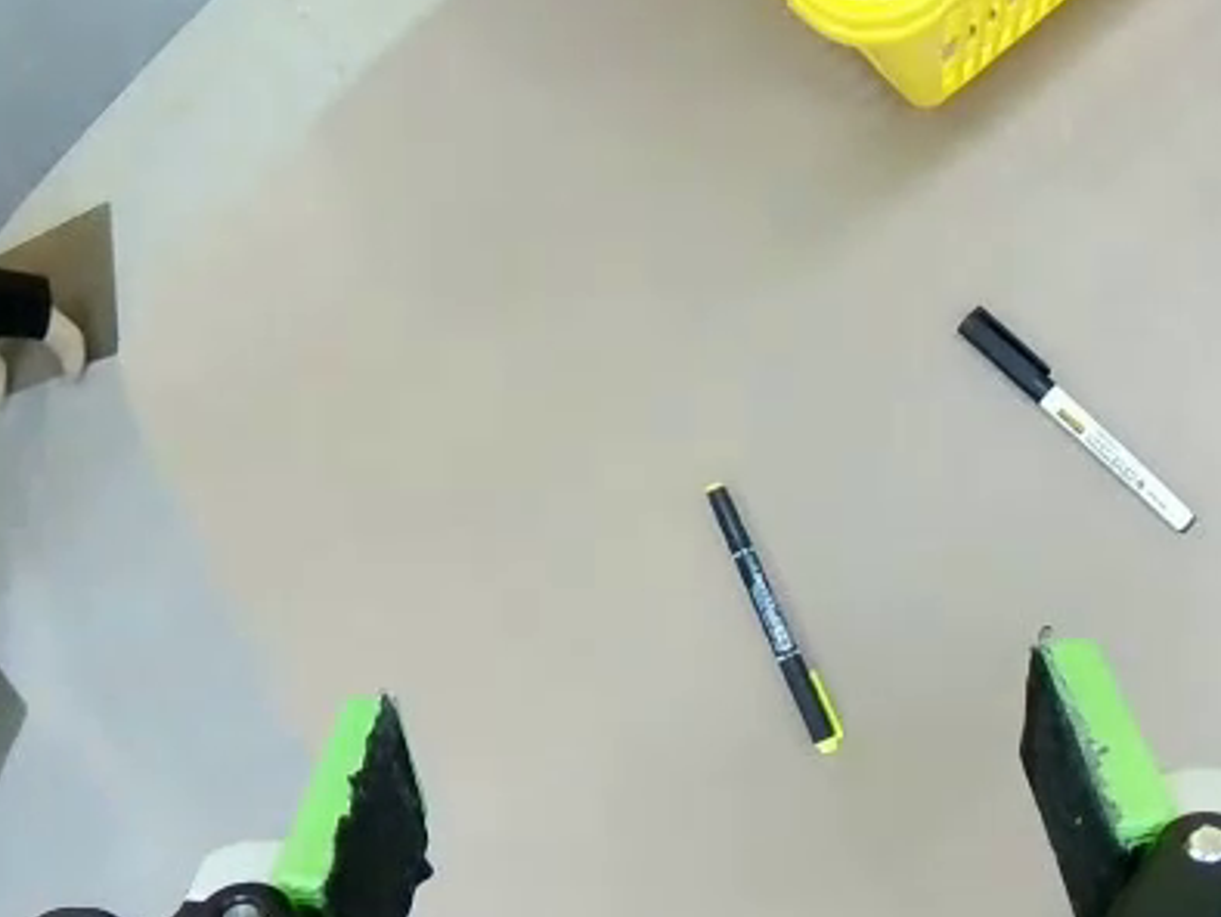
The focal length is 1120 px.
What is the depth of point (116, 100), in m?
1.857
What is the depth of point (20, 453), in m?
1.817
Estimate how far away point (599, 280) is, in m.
0.555
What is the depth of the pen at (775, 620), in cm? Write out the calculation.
Real span ≈ 13.5 cm
Opposite edges: (716, 489), (835, 751)
Span in pixels = sqrt((835 - 716)^2 + (751 - 489)^2) = 288 px
Distance from the camera = focal length * real span / span in pixels = 1120 * 13.5 / 288 = 52.5 cm
